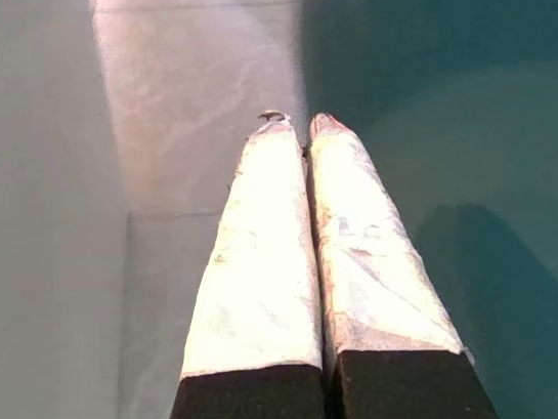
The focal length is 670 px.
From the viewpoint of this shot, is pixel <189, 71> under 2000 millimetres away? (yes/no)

yes

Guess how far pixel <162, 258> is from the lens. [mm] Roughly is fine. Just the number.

981

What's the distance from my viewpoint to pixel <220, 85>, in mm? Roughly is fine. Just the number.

1280

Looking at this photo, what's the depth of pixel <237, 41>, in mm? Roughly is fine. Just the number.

1385

